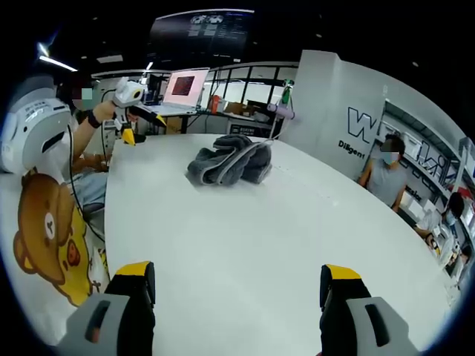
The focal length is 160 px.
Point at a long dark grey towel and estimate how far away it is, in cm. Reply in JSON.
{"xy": [221, 167], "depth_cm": 38.8}
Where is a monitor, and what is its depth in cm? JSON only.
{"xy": [185, 83], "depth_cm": 66.6}
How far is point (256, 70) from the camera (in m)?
3.321
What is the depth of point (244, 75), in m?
3.645
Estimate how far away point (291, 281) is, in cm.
20.7
